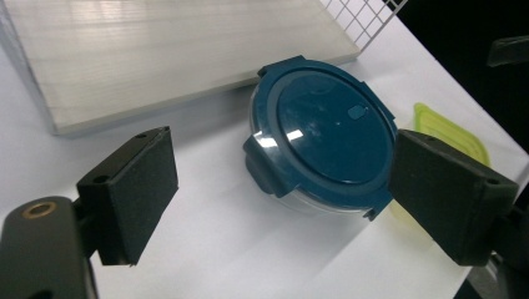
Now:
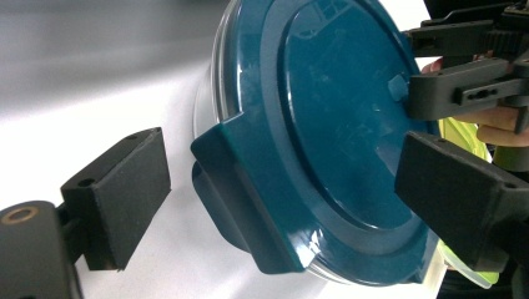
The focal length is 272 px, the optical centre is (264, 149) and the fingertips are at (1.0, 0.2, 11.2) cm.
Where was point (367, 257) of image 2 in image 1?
[337, 194]
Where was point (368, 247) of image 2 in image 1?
[339, 190]
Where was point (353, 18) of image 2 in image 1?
[326, 83]
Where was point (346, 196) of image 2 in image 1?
[322, 167]
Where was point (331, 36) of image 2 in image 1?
[309, 95]
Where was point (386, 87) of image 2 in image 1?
[346, 113]
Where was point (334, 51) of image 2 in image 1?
[311, 101]
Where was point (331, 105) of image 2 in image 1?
[307, 125]
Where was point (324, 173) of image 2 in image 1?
[307, 157]
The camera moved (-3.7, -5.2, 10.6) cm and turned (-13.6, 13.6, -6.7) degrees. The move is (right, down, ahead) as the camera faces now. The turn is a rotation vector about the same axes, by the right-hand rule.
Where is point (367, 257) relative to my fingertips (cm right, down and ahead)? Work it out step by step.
Same point in image 1: (337, 194)
Lens distortion: small
Corrected for the turn = (337, 194) rotated by (13.6, -13.6, 6.7) degrees = (268, 133)
Parallax in y = 133 − 257 = -124 px
Pixels from centre = 133 − 149 = -16 px
Depth = (focal length × move down − pixels from centre × move ahead) / parallax = (272 × (-5.2) − (-16) × 10.6) / (-124) = (-1414.4 − (-169.6)) / (-124) = -1244.8 / (-124) = 10.0 cm
Right of the camera = (x − centre x) × depth / focal length = (367 − 264) × 10.0 / 272 = 3.8 cm
Down from the camera = (y − centre y) × depth / focal length = (257 − 149) × 10.0 / 272 = 4.0 cm
Offset = (right, down, depth) − fingertips = (3.8, 4.0, 10.0) − (1.0, 0.2, 11.2) = (2.8, 3.8, -1.2) cm
Would the fingertips close on that exact spot? no
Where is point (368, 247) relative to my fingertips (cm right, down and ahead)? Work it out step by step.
Same point in image 1: (339, 190)
Lens distortion: small
Corrected for the turn = (339, 190) rotated by (13.6, -13.6, 6.7) degrees = (271, 129)
Parallax in y = 129 − 247 = -118 px
Pixels from centre = 129 − 149 = -20 px
Depth = (focal length × move down − pixels from centre × move ahead) / parallax = (272 × (-5.2) − (-20) × 10.6) / (-118) = (-1414.4 − (-212)) / (-118) = -1202.4 / (-118) = 10.2 cm
Right of the camera = (x − centre x) × depth / focal length = (368 − 264) × 10.2 / 272 = 3.9 cm
Down from the camera = (y − centre y) × depth / focal length = (247 − 149) × 10.2 / 272 = 3.7 cm
Offset = (right, down, depth) − fingertips = (3.9, 3.7, 10.2) − (1.0, 0.2, 11.2) = (2.9, 3.5, -1.0) cm
Would the fingertips close on that exact spot? no
